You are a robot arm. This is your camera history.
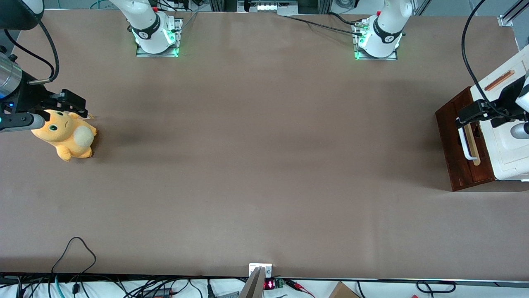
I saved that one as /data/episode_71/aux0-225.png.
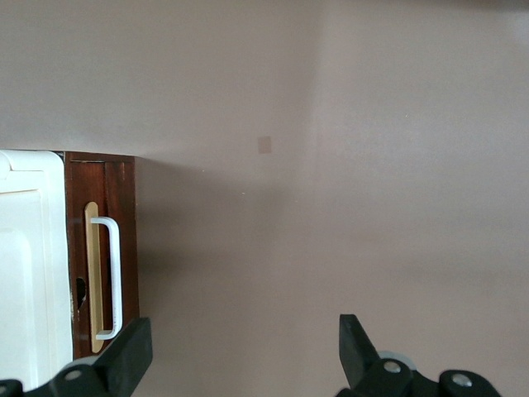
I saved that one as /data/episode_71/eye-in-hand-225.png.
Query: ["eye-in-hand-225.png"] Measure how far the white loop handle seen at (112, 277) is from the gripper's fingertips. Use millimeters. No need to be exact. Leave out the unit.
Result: 333
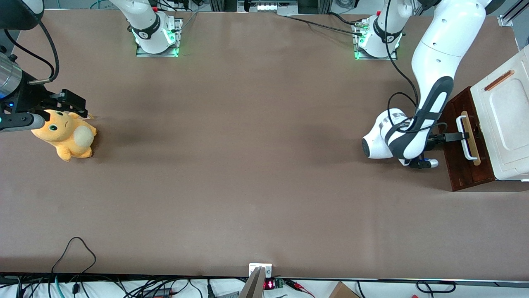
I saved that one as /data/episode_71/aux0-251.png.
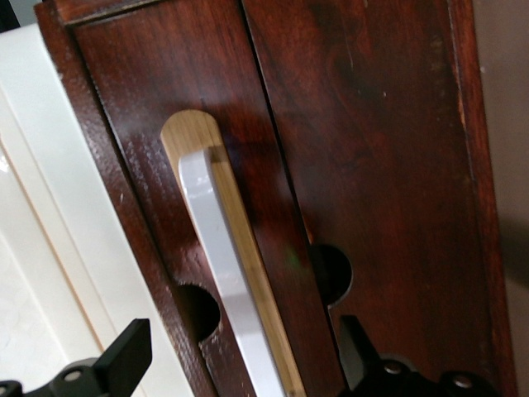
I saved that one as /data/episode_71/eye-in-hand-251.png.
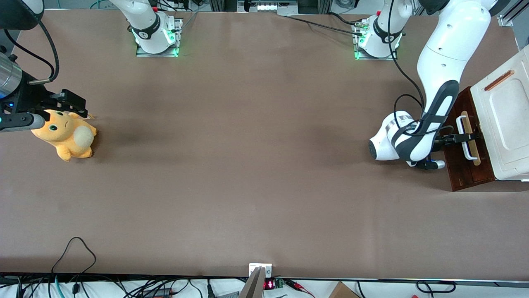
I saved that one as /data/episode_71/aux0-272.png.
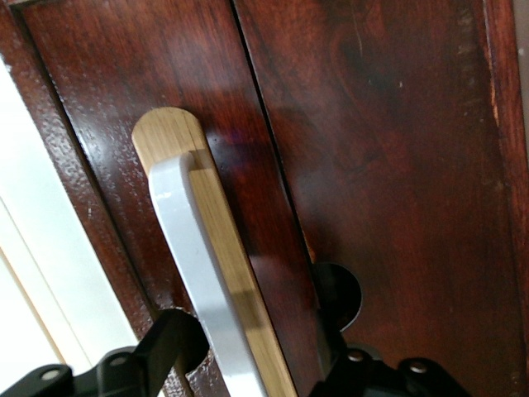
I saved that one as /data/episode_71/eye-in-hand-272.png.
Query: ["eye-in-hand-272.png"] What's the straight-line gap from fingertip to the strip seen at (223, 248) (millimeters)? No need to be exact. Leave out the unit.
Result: 37
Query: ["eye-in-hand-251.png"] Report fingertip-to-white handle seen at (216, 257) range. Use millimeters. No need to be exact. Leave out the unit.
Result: 33
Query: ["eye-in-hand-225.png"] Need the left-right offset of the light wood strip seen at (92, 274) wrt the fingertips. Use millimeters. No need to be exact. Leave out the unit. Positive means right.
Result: -218
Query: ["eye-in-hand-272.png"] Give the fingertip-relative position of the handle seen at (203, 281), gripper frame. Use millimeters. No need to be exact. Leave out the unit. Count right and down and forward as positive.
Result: -13, -29, -37
